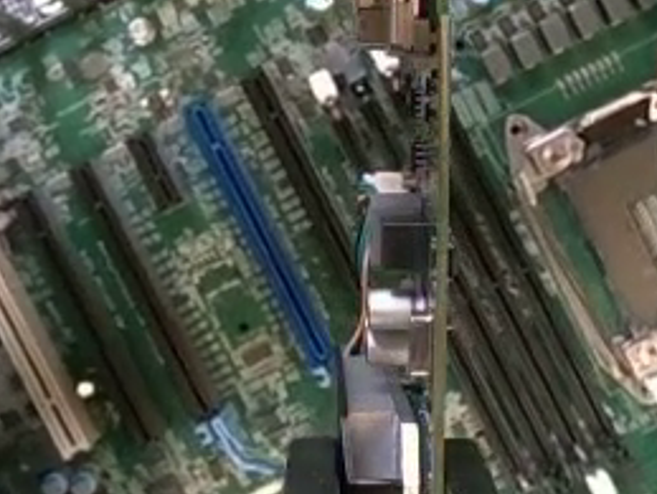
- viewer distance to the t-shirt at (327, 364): T-shirt not visible.
- green motherboard position in the image: (183, 340)
- camera range to the spot at (384, 127): 0.312m.
